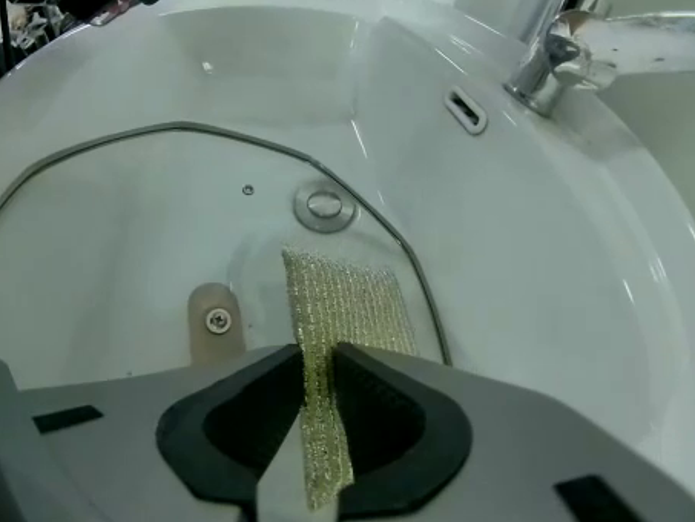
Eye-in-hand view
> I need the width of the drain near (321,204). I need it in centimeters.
6.4 cm
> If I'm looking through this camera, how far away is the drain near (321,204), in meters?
0.237 m
